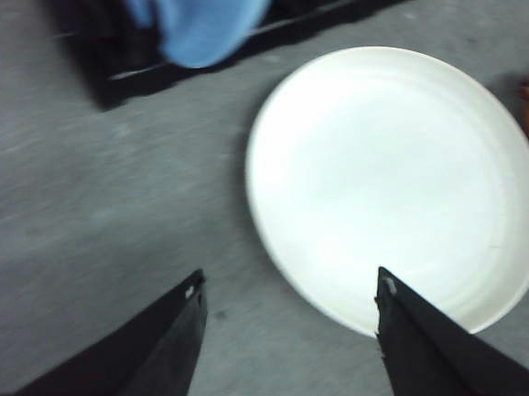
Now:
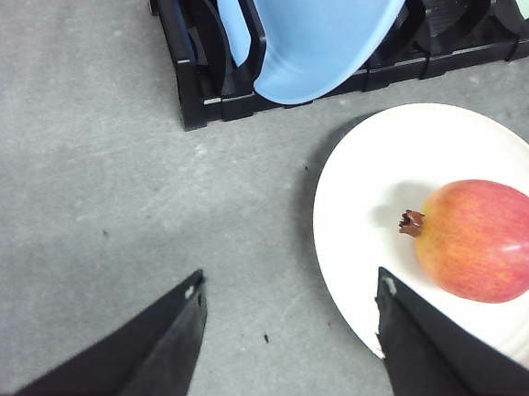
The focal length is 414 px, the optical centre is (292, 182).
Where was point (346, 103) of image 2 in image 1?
[275, 60]
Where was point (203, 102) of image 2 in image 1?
[112, 78]
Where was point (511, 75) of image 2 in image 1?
[447, 5]
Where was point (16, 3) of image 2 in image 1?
out of view
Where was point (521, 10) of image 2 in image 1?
out of view
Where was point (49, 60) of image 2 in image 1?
out of view
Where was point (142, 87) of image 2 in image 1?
[48, 71]
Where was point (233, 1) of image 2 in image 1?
out of view
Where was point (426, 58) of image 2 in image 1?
out of view
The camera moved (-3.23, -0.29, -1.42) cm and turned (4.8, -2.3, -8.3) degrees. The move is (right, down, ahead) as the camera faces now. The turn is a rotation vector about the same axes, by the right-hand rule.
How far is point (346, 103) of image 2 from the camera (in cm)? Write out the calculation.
Same point in image 1: (275, 60)
Lens distortion: small
With the camera's turn undone = (275, 60) rotated by (-4.8, 2.3, 8.3) degrees = (307, 97)
Shift in x = 307 - 346 = -39 px
Pixels from centre = 307 - 292 = 15 px
Depth = (focal length * move right - pixels from centre * move ahead) / shift = (414 * (-3.23) - 15 * (-1.42)) / (-39) = (-1337.22 - (-21.3)) / (-39) = -1315.92 / (-39) = 33.7 cm
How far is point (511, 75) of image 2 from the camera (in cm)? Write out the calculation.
Same point in image 1: (447, 5)
Lens distortion: small
With the camera's turn undone = (447, 5) rotated by (-4.8, 2.3, 8.3) degrees = (483, 67)
Shift in x = 483 - 511 = -28 px
Pixels from centre = 483 - 292 = 191 px
Depth = (focal length * move right - pixels from centre * move ahead) / shift = (414 * (-3.23) - 191 * (-1.42)) / (-28) = (-1337.22 - (-271.22)) / (-28) = -1066 / (-28) = 38.1 cm
